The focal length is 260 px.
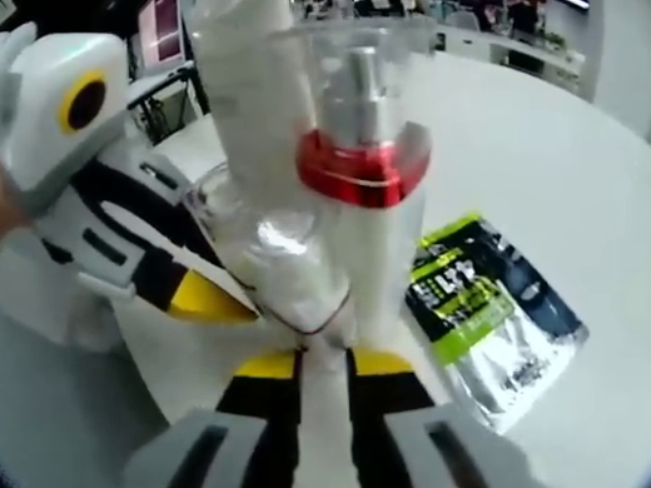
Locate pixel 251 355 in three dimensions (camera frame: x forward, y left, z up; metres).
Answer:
(0.162, 0.050, -0.076)

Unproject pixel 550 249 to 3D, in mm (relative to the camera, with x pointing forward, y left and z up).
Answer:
(174, -204, -8)

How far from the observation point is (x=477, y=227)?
0.202 metres

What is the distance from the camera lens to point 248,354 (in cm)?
16.3

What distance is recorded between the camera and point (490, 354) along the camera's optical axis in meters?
0.134

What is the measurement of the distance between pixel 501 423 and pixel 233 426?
15.4 centimetres

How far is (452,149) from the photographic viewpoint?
285 mm

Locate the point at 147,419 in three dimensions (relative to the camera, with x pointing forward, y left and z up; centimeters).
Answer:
(13.2, 13.6, -13.7)

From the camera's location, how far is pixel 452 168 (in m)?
0.261

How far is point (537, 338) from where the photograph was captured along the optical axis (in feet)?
0.426

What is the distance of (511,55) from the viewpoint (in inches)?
68.34

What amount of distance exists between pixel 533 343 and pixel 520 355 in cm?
1.5

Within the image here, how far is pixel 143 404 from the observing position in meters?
0.140

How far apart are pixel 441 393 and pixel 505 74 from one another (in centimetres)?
88.1

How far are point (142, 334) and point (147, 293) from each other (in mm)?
125

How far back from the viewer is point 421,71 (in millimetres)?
526

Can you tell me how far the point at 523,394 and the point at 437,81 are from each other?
0.591 m

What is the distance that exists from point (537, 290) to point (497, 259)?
4.4cm

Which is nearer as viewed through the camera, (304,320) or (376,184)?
(376,184)

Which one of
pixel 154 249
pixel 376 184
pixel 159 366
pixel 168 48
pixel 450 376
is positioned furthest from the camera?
pixel 168 48

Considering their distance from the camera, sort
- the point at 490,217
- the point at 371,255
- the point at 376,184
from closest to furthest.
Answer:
1. the point at 376,184
2. the point at 371,255
3. the point at 490,217

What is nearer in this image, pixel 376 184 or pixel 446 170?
pixel 376 184

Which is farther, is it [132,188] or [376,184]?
[132,188]
